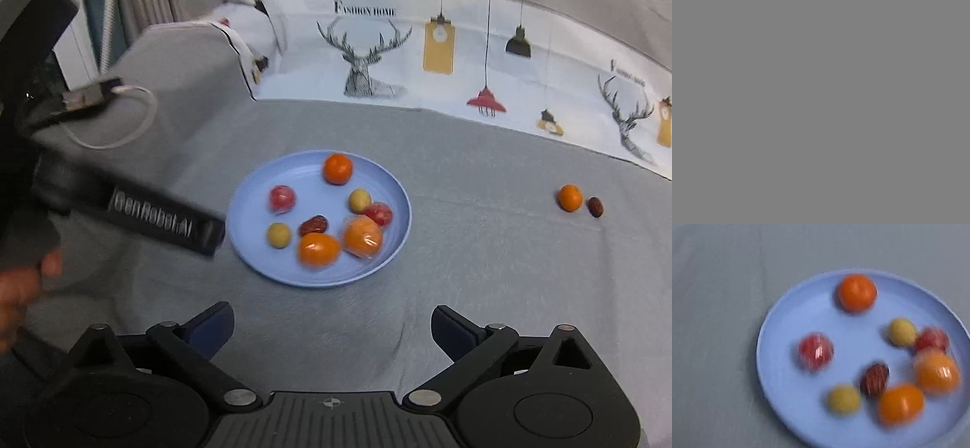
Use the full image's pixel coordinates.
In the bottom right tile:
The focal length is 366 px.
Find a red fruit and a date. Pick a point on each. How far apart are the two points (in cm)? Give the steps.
Red fruit: at (933, 340), depth ≈ 30.5 cm
Date: at (874, 379), depth ≈ 29.2 cm
Difference in the image plane ≈ 6.8 cm
Depth difference = 30.5 - 29.2 = 1.3 cm
Total distance = √(difference in the image plane² + depth difference²) = √(6.8² + 1.3²) = 6.9 cm
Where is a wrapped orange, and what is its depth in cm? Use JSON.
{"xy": [937, 371], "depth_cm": 28.2}
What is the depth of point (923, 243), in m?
0.405
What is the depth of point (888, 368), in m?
0.298
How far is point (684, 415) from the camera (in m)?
0.303
